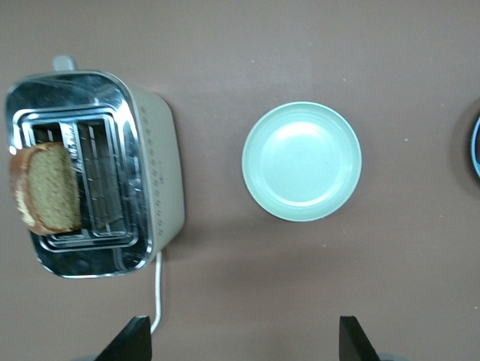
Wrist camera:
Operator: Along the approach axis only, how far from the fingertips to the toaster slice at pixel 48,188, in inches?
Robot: 8.1 inches
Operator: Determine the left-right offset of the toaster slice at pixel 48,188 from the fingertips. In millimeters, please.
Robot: 241 millimeters to the left
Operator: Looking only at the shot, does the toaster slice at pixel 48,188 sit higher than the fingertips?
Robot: yes
